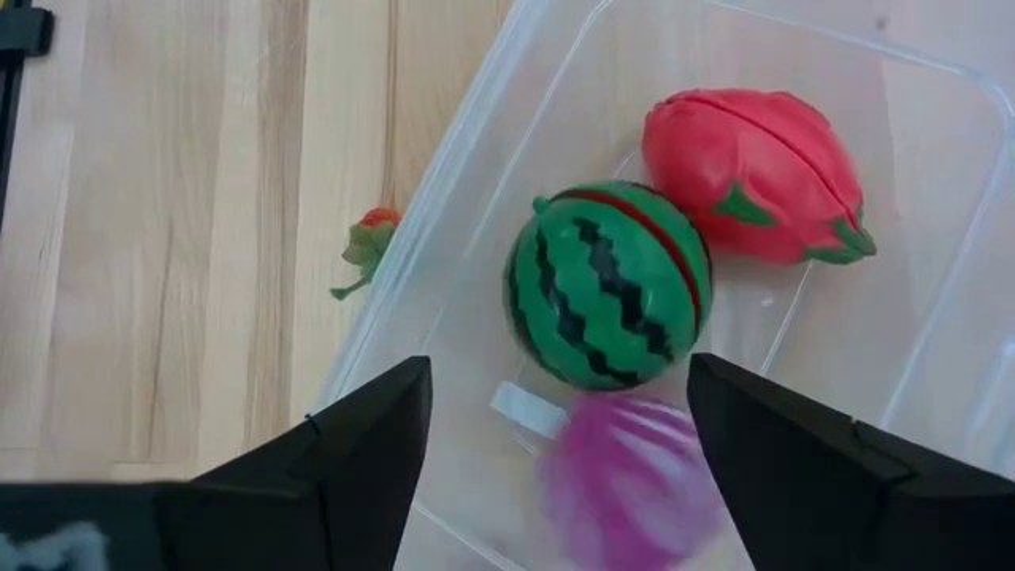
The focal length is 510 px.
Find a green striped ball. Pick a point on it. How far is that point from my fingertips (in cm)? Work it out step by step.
Where the fingertips would meet: at (559, 376), depth ≈ 10.9 cm
Green striped ball: at (608, 286), depth ≈ 13.2 cm
Forward = object depth - fingertip depth = 13.2 - 10.9 = 2.3 cm
Right of the fingertips ≈ 1.5 cm
Down from the fingertips ≈ -1.9 cm
Distance = sqrt(forward^2 + right^2 + down^2) = sqrt(2.3^2 + 1.5^2 + (-1.9)^2) = 3.3 cm
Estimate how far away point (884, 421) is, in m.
0.165
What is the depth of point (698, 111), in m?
0.150
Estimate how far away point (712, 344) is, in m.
0.181
